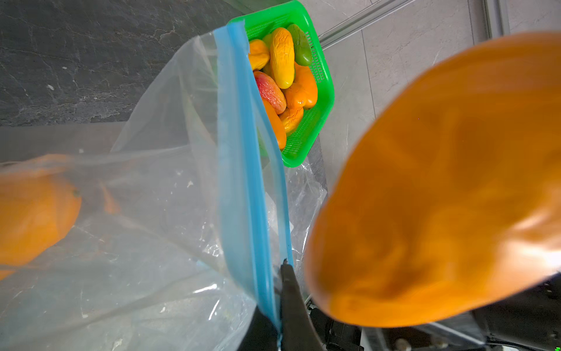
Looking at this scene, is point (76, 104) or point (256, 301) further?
point (76, 104)

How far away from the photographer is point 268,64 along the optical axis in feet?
1.485

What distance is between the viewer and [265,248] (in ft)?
0.242

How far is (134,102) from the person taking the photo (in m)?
0.275

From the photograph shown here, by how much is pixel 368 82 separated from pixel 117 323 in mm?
792

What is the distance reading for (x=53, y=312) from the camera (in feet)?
0.647

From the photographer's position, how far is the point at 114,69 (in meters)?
0.262

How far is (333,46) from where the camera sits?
72.1cm

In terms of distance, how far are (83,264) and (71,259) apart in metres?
0.013

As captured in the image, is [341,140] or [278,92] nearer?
[278,92]

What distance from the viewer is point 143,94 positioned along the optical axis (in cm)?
28.4

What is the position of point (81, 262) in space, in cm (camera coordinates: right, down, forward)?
(-21.7, 9.7, 21.4)

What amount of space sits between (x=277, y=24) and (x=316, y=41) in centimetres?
15.1

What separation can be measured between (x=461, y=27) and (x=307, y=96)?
1.418 feet

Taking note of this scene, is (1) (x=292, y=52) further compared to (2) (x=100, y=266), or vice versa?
(1) (x=292, y=52)

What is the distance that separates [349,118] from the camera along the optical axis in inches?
28.35

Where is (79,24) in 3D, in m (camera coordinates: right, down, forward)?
(-0.246, -0.164, 0.239)

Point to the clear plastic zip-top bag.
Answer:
(170, 182)
